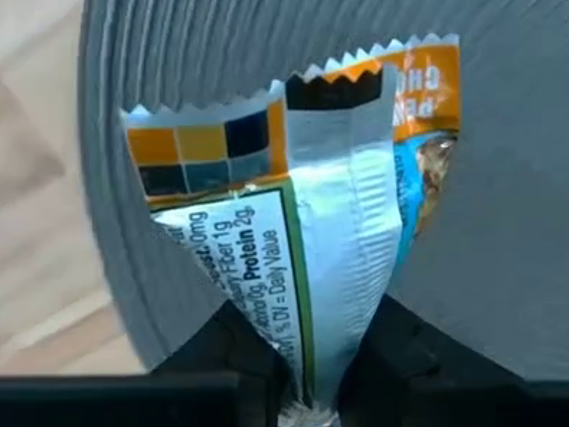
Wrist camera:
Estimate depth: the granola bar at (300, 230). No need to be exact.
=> It's roughly 7 cm from the lens.
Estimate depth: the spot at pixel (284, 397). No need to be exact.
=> It's roughly 8 cm from the lens.
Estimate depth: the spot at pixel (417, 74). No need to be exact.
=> It's roughly 7 cm from the lens.
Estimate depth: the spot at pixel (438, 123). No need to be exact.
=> It's roughly 8 cm from the lens.
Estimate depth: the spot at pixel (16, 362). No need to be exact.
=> It's roughly 16 cm from the lens.
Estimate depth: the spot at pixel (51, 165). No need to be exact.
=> It's roughly 14 cm from the lens.
